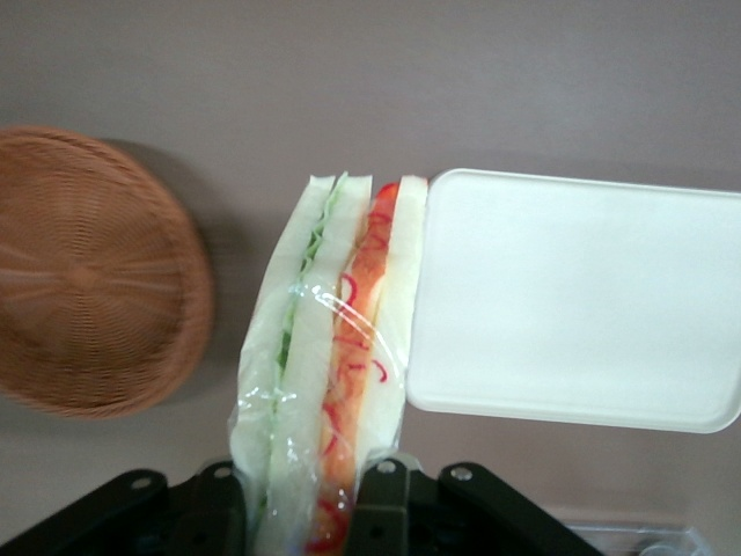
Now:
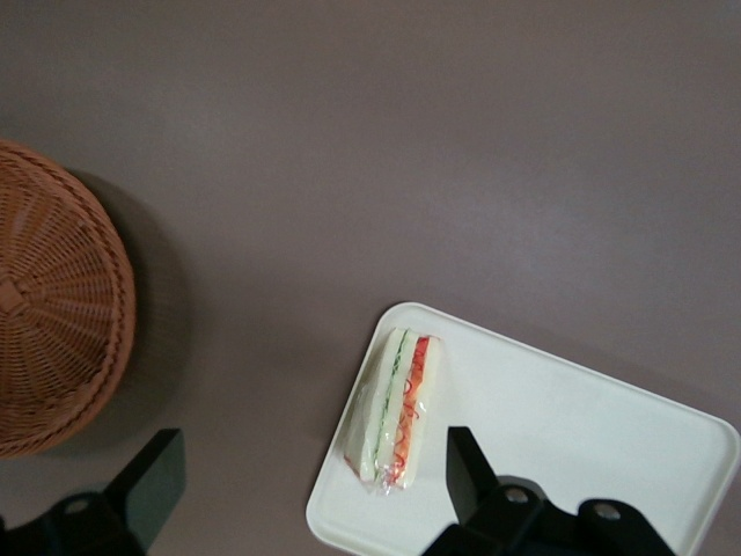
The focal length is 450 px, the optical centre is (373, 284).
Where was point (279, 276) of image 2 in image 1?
hidden
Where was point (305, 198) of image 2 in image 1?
[320, 98]
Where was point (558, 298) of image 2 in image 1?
[595, 122]
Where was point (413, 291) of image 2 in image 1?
[453, 158]
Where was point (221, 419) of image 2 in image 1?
hidden
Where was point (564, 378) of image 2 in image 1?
[617, 200]
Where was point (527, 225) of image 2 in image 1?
[548, 56]
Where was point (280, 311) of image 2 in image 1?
hidden
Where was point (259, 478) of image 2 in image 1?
hidden
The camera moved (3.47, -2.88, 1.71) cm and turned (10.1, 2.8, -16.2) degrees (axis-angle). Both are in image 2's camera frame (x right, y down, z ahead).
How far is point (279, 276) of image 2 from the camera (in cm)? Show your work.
In image 1: hidden, so can't triangulate
Estimated depth ~ 44.4 cm
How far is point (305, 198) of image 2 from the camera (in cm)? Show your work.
In image 1: (320, 98)
Lens distortion: small
With the camera's turn undone = (320, 98) rotated by (-10.1, -2.8, 16.2) degrees = (342, 174)
Disparity in x = 342 - 305 = 37 px
Pixels from centre = 342 - 373 = -31 px
Depth = (focal length * move right - pixels from centre * move ahead) / disparity = (450 * 3.47 - (-31) * 1.71) / 37 = (1561.5 - (-53.01)) / 37 = 1614.51 / 37 = 43.6 cm
